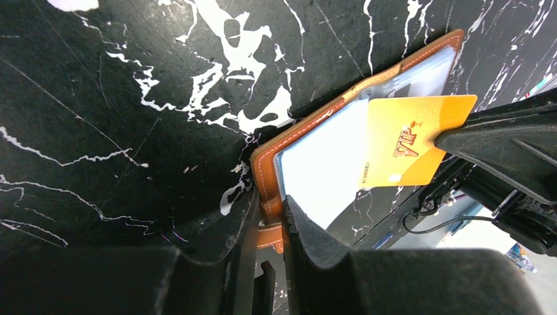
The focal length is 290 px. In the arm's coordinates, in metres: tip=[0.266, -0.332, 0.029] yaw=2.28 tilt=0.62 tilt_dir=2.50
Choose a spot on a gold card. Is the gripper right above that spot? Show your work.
Gold card: at (408, 121)
Spot straight below the gripper: (268, 193)
Gap right in the picture: about 0.085 m
Gap up in the picture: about 0.022 m
Picture right, in the arm's axes = (cos(yaw), sin(yaw)) = (cos(2.28), sin(2.28)) = (-0.651, 0.759)
Picture up, in the arm's axes = (-sin(yaw), cos(yaw)) = (-0.759, -0.651)
Move = gap right * picture right + gap up * picture up = 0.085 * (-0.651, 0.759) + 0.022 * (-0.759, -0.651) = (-0.072, 0.050) m
New position = tip + move = (0.266, -0.332) + (-0.072, 0.050) = (0.194, -0.282) m
Distance to move = sqrt((-0.072)^2 + 0.050^2) = 0.088 m
Lined up (within 0.02 m)? 0.088 >= 0.02, so no
